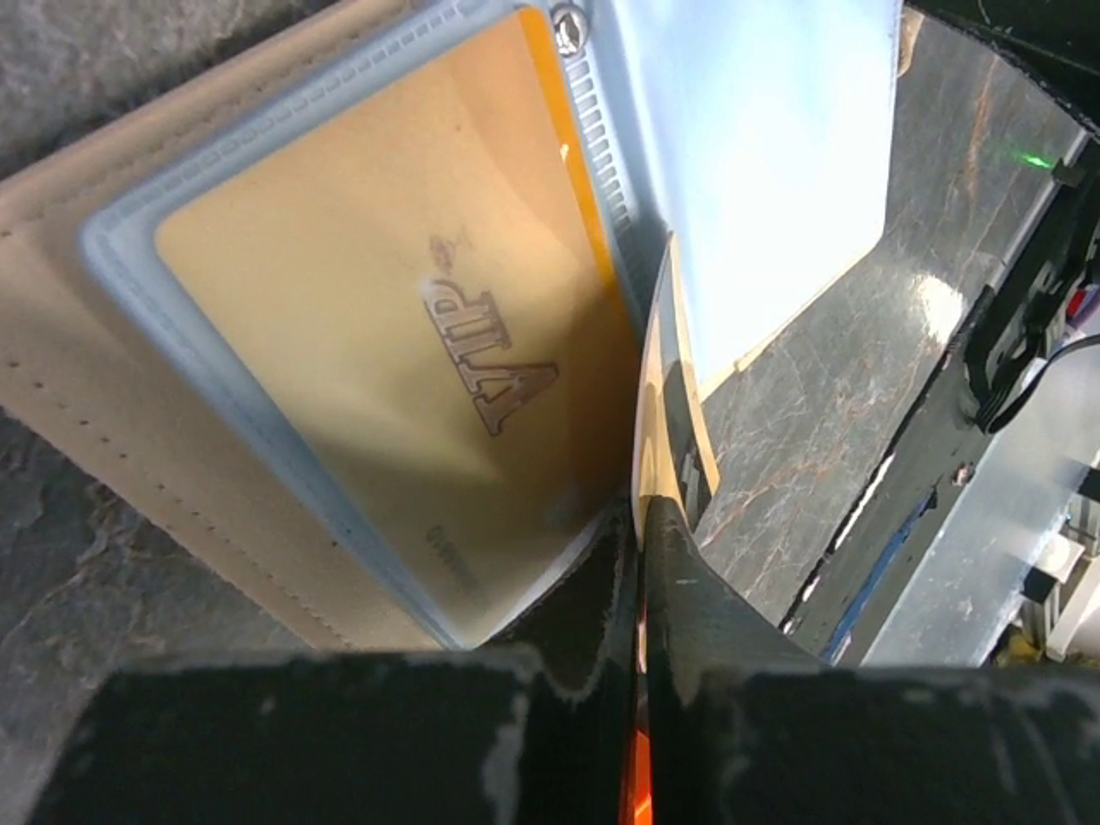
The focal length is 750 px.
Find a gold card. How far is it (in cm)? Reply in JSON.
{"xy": [389, 262], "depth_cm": 9.2}
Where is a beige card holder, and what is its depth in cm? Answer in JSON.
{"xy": [19, 322], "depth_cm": 7.0}
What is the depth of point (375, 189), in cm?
8.8
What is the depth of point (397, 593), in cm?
11.5
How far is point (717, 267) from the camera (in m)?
0.147
